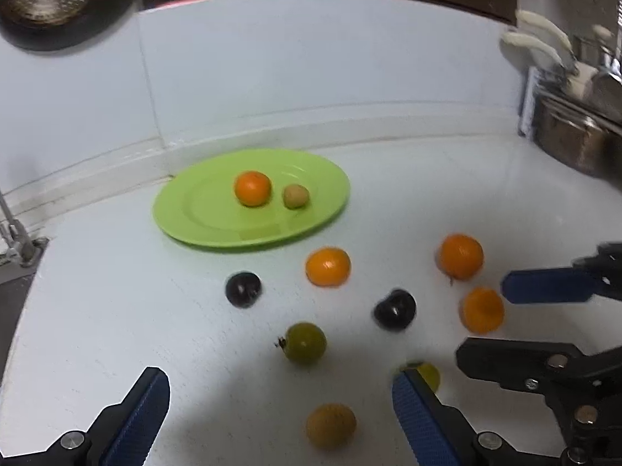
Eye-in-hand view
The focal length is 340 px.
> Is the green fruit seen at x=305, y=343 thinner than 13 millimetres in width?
nope
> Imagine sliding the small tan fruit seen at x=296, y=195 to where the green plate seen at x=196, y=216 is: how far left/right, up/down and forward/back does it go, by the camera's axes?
108 millimetres to the left, 17 millimetres down, 17 millimetres forward
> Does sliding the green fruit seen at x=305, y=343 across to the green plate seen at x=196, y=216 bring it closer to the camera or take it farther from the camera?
farther
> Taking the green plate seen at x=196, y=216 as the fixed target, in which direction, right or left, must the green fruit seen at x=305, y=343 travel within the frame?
left
